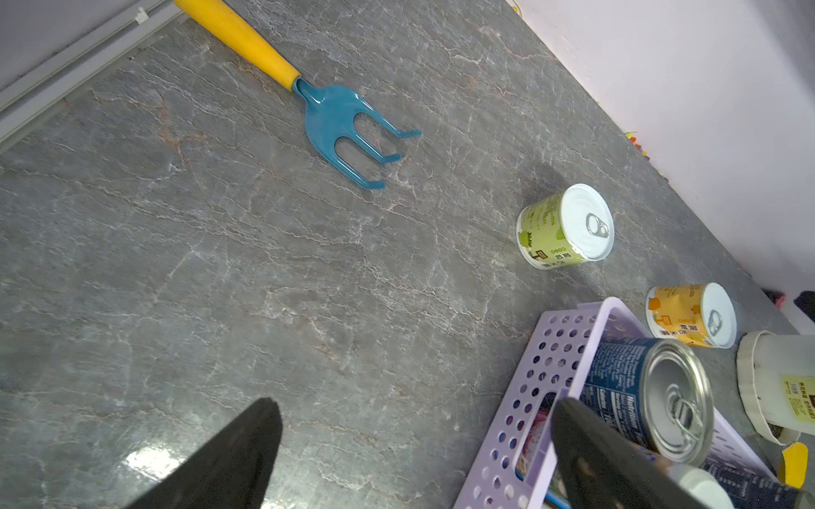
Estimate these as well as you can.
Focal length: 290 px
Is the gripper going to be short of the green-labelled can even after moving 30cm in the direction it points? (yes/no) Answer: No
